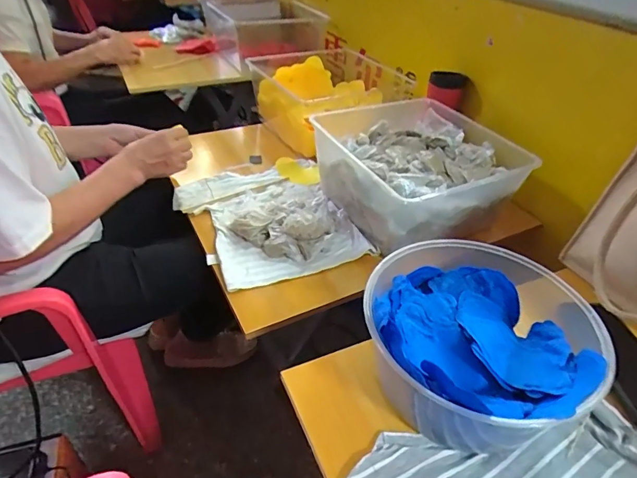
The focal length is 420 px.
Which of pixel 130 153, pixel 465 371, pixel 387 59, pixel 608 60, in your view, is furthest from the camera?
pixel 387 59

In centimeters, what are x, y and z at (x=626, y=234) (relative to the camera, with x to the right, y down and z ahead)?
(37.4, -0.5, 50.5)

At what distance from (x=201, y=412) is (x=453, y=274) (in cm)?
73.4

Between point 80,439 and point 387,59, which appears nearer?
point 80,439

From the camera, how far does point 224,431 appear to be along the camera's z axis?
36.89 inches

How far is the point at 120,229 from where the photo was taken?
82.3 centimetres

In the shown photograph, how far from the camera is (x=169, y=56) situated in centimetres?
144.7

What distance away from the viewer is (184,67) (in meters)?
1.20

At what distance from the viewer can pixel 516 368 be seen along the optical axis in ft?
1.40

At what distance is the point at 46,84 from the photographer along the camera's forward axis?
1092mm

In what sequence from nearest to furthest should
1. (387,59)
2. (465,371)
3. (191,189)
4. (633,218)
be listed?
1. (465,371)
2. (633,218)
3. (191,189)
4. (387,59)

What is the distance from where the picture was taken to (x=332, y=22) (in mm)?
1199

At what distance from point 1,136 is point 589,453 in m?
0.72

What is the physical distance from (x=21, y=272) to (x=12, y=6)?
906 millimetres

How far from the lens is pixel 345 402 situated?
0.45 meters

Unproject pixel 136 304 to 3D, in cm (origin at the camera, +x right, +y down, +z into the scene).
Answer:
(-31.6, 11.4, 72.4)

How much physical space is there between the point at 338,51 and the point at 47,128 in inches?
32.57

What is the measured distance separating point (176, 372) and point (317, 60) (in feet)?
2.90

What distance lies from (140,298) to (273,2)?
3.926 ft

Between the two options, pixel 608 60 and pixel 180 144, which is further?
pixel 608 60

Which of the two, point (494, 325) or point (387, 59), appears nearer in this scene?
point (494, 325)

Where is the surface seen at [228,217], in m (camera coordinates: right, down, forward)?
(-0.161, -0.038, 0.740)

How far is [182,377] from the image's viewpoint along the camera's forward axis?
104.4 cm
